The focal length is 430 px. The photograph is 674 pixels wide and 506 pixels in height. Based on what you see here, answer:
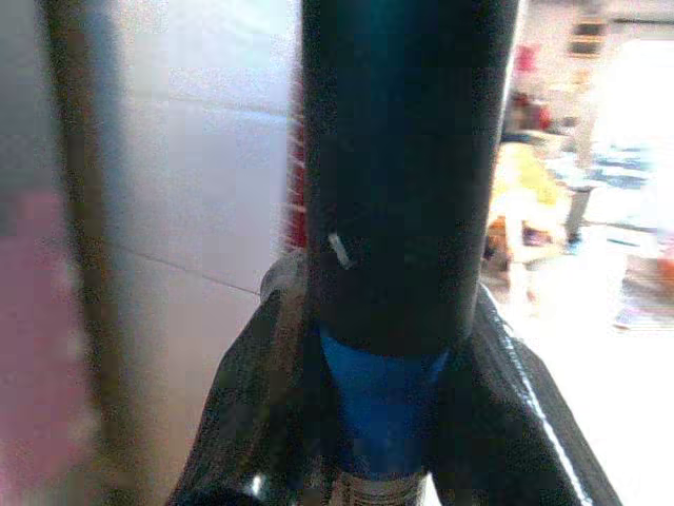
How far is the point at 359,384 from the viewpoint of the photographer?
0.204 feet

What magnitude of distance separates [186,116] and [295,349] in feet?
1.650

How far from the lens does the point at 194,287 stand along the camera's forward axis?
0.591 m

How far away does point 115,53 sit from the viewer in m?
0.503

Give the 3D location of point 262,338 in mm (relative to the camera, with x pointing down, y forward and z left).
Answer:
(14, 63, 11)

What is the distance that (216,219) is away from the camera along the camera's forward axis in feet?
1.737

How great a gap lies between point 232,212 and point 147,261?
0.201m

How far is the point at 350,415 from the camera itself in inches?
2.55

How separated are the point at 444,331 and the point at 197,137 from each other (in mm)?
499

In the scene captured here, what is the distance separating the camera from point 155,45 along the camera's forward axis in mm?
498

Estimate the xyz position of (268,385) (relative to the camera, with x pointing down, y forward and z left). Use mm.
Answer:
(18, 56, 9)

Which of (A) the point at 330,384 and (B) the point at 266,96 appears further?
(B) the point at 266,96

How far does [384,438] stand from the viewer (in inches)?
2.62

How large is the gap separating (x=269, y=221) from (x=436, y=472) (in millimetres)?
428

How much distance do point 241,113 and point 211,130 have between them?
5.3 cm

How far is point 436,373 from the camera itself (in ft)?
0.205

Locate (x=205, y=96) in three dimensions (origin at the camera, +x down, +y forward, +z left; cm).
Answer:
(-16.6, 47.9, 14.4)

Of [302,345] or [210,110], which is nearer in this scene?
[302,345]

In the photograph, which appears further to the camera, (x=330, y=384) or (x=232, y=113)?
(x=232, y=113)

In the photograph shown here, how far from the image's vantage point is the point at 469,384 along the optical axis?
0.202 feet
